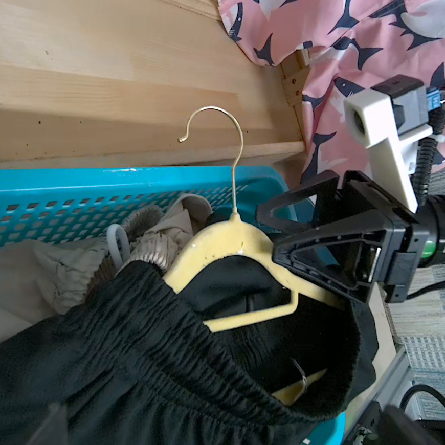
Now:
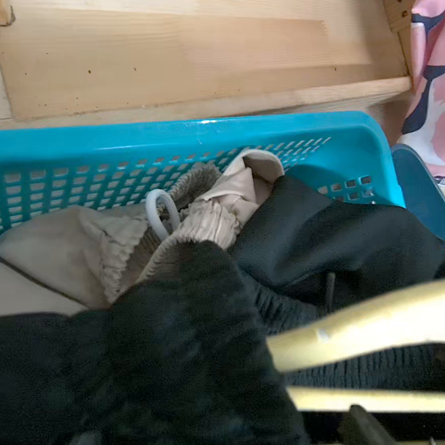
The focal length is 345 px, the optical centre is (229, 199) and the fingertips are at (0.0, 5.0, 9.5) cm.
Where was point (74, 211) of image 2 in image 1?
[28, 245]
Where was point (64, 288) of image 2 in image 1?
[23, 313]
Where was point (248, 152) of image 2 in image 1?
[185, 195]
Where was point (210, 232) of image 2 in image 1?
[163, 256]
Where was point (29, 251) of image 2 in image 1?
out of view
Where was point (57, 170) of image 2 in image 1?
[29, 203]
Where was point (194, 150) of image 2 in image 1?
[143, 191]
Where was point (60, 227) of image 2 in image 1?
[13, 260]
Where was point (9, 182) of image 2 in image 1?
out of view
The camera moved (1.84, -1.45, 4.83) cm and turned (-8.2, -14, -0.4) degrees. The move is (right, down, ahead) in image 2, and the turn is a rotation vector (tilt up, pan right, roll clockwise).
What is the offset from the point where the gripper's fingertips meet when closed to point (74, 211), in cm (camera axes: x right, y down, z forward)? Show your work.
Match in image 1: (28, 245)
Lens distortion: small
Corrected for the turn = (28, 245) rotated by (8.2, 14, 0.4) degrees = (130, 192)
Shift in x = 130 − 74 = 56 px
Pixels from centre = 130 − 229 = -99 px
Depth = (focal length × move right − pixels from centre × move ahead) ÷ shift = (345 × 1.84 − (-99) × 4.83) ÷ 56 = (634.8 − (-478.17)) ÷ 56 = 1112.97 ÷ 56 = 19.9 cm
Right of the camera = (x − centre x) × depth ÷ focal length = (74 − 229) × 19.9 ÷ 345 = -8.9 cm
Down from the camera = (y − centre y) × depth ÷ focal length = (211 − 199) × 19.9 ÷ 345 = 0.7 cm
From the fingertips = (right, down, depth) − fingertips = (-8.9, 0.7, 19.9) − (0.0, 5.0, 9.5) = (-8.9, -4.3, 10.4) cm
Between the fingers? no
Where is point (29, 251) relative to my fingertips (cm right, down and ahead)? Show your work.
Match in image 1: out of view, so can't triangulate
Depth by eye ≈ 19.6 cm
Right of the camera ≈ -11.3 cm
Down from the camera ≈ 2.8 cm
From the fingertips = (right, down, depth) − fingertips = (-11.3, 2.8, 19.6) − (0.0, 5.0, 9.5) = (-11.3, -2.2, 10.1) cm
Between the fingers? no
